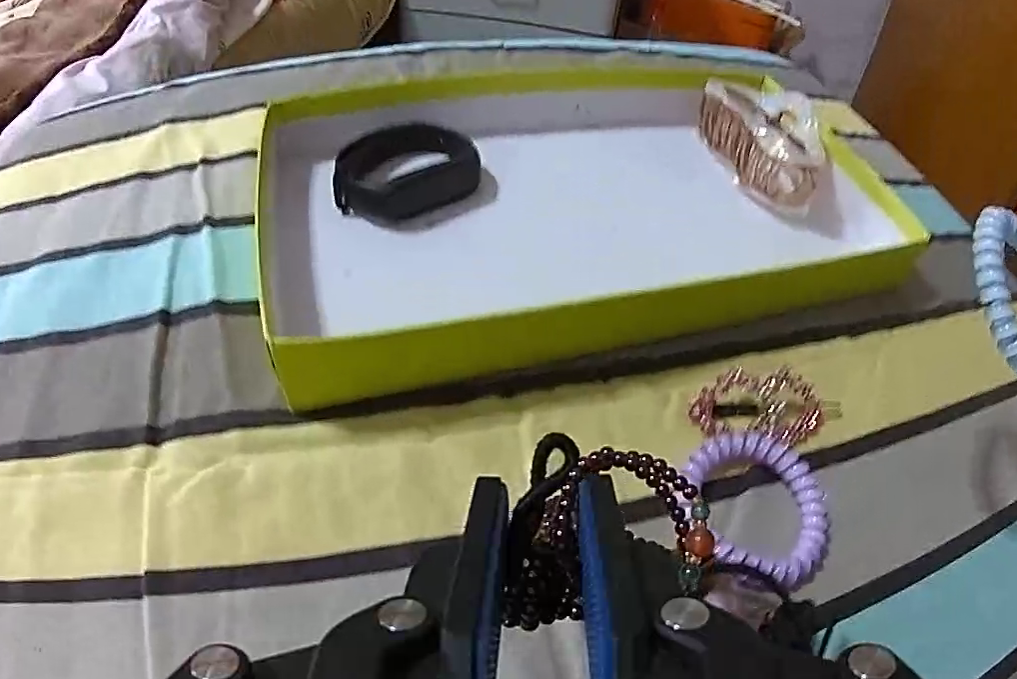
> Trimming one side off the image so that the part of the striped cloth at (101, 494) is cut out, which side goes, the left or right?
left
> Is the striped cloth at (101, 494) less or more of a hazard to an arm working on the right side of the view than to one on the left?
less
